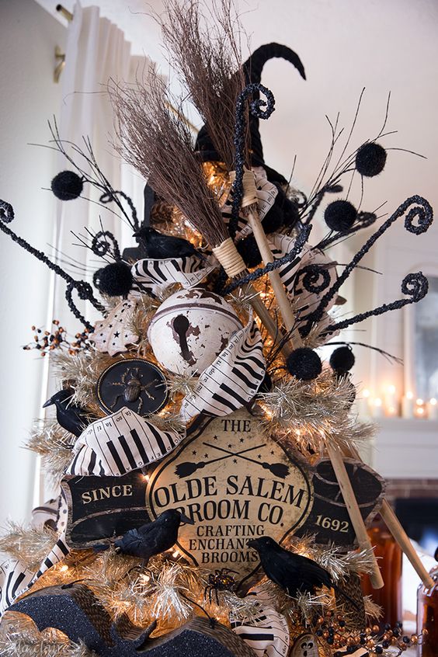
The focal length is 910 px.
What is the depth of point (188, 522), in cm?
153.3
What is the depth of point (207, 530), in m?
1.539
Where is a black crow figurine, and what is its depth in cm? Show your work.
Pixel: (292, 568)
Opposite edges: (247, 543), (356, 605)
Size in the image = √((356 − 247)² + (605 − 543)²) = 125 px
Physical size ≈ 20.1 cm
Depth = focal length × physical size ÷ size in the image = 910 × 20.1 ÷ 125 = 146.3 cm
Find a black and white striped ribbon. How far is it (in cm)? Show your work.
Pixel: (120, 445)
Opposite edges: (74, 456), (184, 431)
Size in the image = √((184 − 74)² + (456 − 431)²) = 113 px
Physical size ≈ 18.2 cm
Depth = focal length × physical size ÷ size in the image = 910 × 18.2 ÷ 113 = 146.6 cm
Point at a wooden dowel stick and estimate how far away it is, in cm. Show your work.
Pixel: (354, 512)
Opposite edges: (328, 440), (380, 588)
Size in the image = √((380 − 328)² + (588 − 440)²) = 157 px
Physical size ≈ 26.8 cm
Depth = focal length × physical size ÷ size in the image = 910 × 26.8 ÷ 157 = 155.3 cm
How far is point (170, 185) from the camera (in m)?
1.578
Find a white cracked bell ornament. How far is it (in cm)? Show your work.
Pixel: (191, 330)
Opposite edges: (158, 360), (224, 300)
Size in the image = √((224 − 158)² + (360 − 300)²) = 89 px
Physical size ≈ 15.3 cm
Depth = focal length × physical size ÷ size in the image = 910 × 15.3 ÷ 89 = 156.4 cm
